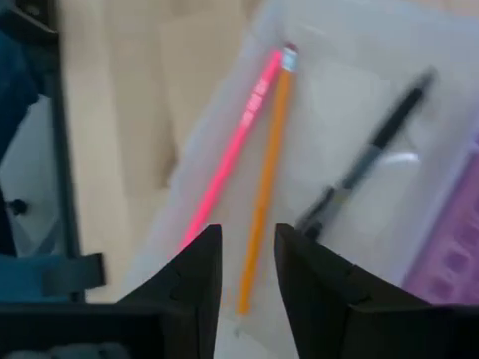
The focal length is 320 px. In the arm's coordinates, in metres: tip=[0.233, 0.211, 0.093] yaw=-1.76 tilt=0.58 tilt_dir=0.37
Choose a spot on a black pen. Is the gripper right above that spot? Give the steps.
Black pen: at (324, 210)
Where the gripper would land: (284, 228)
Gap right in the picture ≈ 0.024 m
Gap up in the picture ≈ 0.011 m
Picture right, in the arm's axes = (cos(yaw), sin(yaw)) = (cos(-1.76), sin(-1.76)) = (-0.188, -0.982)
Picture up, in the arm's axes = (-sin(yaw), cos(yaw)) = (0.982, -0.188)
Move = gap right * picture right + gap up * picture up = 0.024 * (-0.188, -0.982) + 0.011 * (0.982, -0.188) = (0.006, -0.026) m
Goal = tip + move = (0.233, 0.211) + (0.006, -0.026) = (0.239, 0.185) m
Distance to move = sqrt(0.006^2 + (-0.026)^2) = 0.027 m
Lined up (within 0.02 m)? 0.027 >= 0.02, so no
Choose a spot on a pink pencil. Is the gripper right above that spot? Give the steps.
Pink pencil: at (238, 140)
Where the gripper would land: (284, 228)
Gap right in the picture ≈ -0.029 m
Gap up in the picture ≈ 0.059 m
Picture right, in the arm's axes = (cos(yaw), sin(yaw)) = (cos(-1.76), sin(-1.76)) = (-0.188, -0.982)
Picture up, in the arm's axes = (-sin(yaw), cos(yaw)) = (0.982, -0.188)
Move = gap right * picture right + gap up * picture up = -0.029 * (-0.188, -0.982) + 0.059 * (0.982, -0.188) = (0.063, 0.017) m
Goal = tip + move = (0.233, 0.211) + (0.063, 0.017) = (0.296, 0.228) m
Distance to move = sqrt(0.063^2 + 0.017^2) = 0.065 m
Lined up (within 0.02 m)? 0.065 >= 0.02, so no
